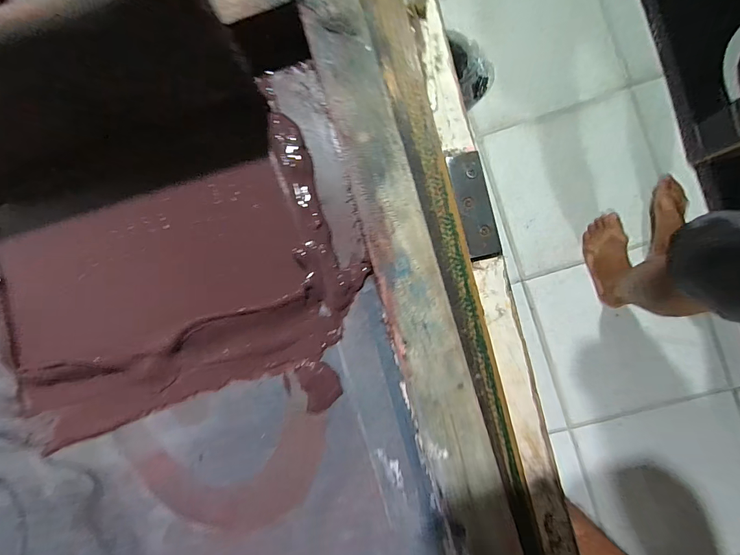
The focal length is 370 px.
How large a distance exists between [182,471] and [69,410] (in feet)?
0.337

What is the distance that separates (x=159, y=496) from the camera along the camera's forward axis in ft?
0.934

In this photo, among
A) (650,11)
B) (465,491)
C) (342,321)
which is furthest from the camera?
(650,11)

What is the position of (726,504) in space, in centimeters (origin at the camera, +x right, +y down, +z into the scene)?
(95.8, 60.7, 102.3)

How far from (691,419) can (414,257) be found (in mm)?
1201

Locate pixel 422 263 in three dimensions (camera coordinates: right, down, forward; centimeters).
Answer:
(3.2, -0.9, 22.7)

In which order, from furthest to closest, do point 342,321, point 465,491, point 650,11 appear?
point 650,11
point 342,321
point 465,491

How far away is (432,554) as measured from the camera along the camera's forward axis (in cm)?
26.5

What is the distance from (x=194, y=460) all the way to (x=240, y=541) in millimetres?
68

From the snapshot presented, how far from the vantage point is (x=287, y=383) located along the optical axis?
0.897 ft

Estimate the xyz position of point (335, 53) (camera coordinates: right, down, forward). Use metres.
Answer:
(-0.022, -0.141, 0.232)

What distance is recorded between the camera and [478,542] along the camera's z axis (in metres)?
0.223

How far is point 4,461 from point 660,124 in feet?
4.238

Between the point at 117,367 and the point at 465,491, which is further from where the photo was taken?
the point at 117,367

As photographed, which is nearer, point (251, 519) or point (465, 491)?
point (465, 491)

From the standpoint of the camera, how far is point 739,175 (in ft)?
2.491

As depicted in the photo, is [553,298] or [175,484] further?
[553,298]

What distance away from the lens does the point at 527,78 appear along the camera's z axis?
3.313ft

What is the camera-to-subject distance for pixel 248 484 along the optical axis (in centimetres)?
27.8

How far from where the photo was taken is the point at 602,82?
3.050 ft

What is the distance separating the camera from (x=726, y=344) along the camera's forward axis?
0.900 meters

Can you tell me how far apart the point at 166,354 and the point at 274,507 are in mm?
137

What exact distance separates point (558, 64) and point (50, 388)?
46.99 inches
